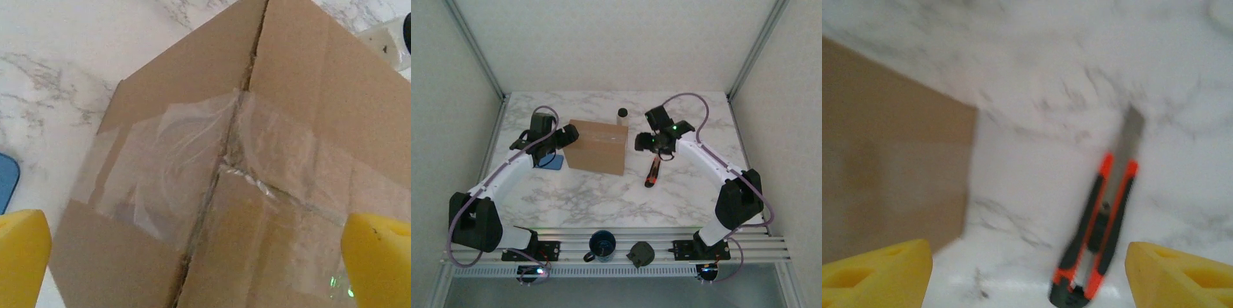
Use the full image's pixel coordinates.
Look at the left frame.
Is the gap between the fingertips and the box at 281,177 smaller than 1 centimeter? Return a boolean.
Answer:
false
